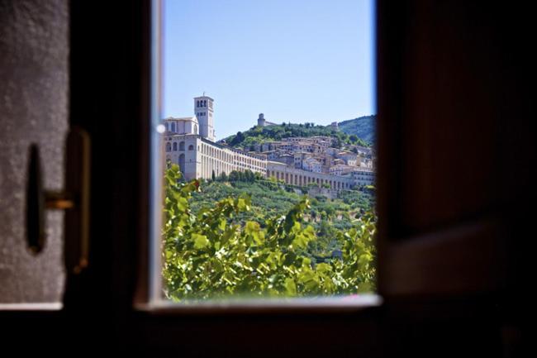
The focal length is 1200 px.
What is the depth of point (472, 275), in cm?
123.3
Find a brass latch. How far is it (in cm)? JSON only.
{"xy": [63, 202], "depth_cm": 137.7}
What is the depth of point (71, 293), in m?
1.404
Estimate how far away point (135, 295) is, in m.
1.394
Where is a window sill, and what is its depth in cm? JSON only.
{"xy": [263, 306], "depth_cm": 138.9}
